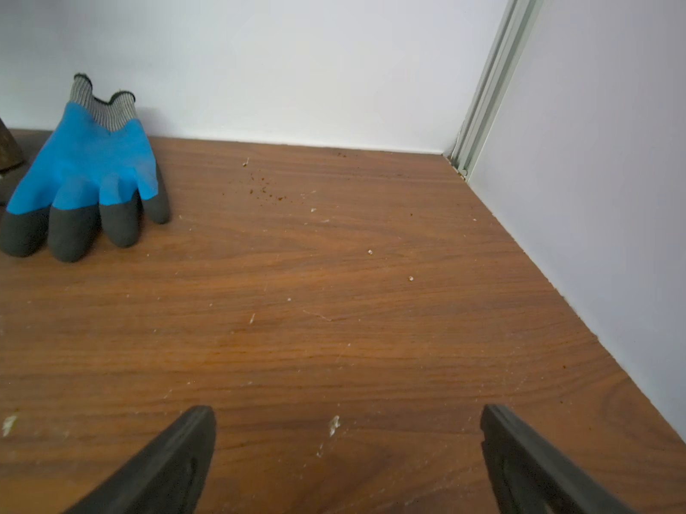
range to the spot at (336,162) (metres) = 0.419
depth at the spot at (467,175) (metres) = 0.505
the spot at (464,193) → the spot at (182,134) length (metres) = 0.411
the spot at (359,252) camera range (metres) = 0.285
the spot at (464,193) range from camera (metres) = 0.399
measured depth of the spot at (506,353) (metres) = 0.223
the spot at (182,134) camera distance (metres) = 0.416
